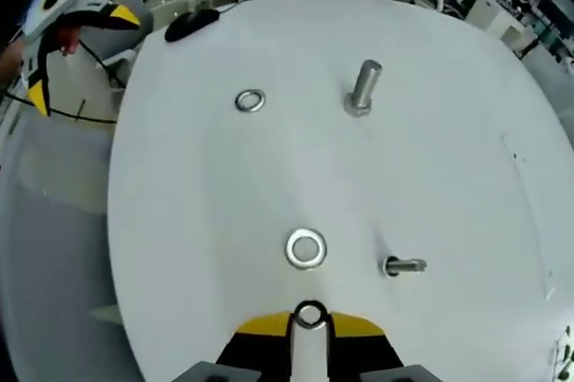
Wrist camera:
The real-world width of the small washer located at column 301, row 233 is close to 3 centimeters.
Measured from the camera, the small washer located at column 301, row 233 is 19 centimeters away.
